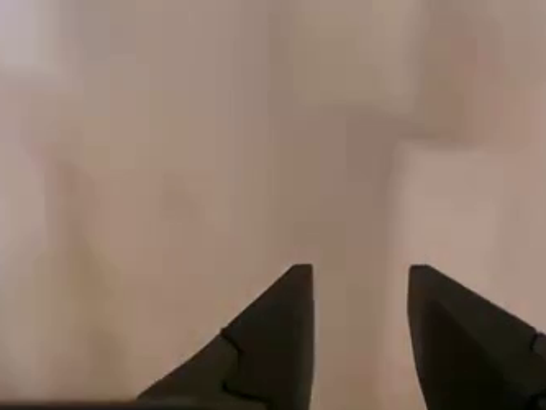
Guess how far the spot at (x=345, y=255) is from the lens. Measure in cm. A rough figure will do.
approx. 24 cm
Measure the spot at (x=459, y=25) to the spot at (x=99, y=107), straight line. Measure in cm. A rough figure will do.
approx. 15 cm
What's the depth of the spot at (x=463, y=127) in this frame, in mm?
approx. 200 mm
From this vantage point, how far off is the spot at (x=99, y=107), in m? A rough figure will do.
approx. 0.24 m
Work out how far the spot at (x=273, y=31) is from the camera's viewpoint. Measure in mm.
approx. 204 mm
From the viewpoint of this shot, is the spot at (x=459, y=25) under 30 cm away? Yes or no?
yes
